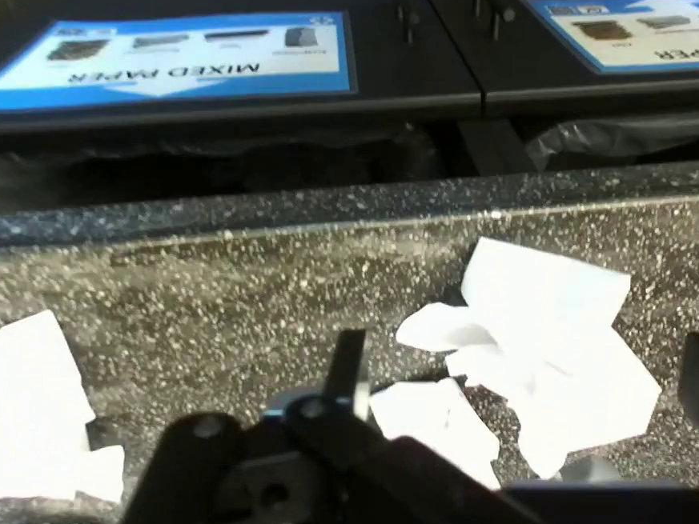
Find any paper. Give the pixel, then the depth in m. (556,362), 0.26 meters
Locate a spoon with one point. I'd need a view that shows the spoon, and this one doesn't.
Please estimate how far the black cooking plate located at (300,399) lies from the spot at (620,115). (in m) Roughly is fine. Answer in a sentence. I can't spot any black cooking plate.
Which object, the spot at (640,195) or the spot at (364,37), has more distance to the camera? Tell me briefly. The spot at (364,37), I'd say.
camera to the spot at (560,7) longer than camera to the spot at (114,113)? yes
